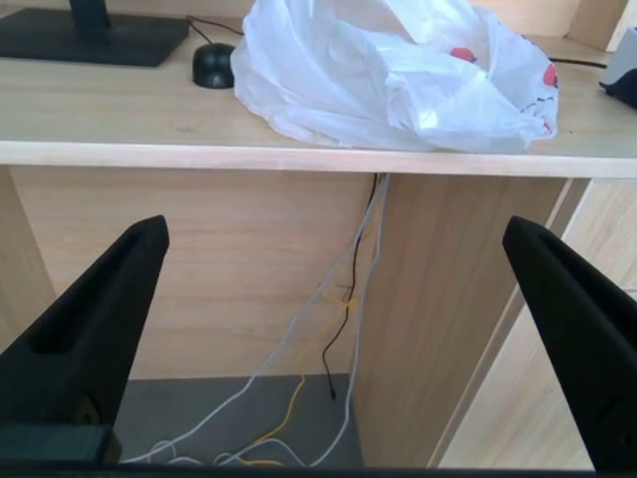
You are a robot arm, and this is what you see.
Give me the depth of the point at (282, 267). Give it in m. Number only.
0.934

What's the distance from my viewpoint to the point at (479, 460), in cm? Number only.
65.2

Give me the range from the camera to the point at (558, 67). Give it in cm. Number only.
56.3

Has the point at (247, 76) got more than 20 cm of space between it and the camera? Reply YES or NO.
YES.

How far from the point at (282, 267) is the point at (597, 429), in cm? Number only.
85.5

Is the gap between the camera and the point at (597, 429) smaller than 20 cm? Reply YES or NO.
YES.

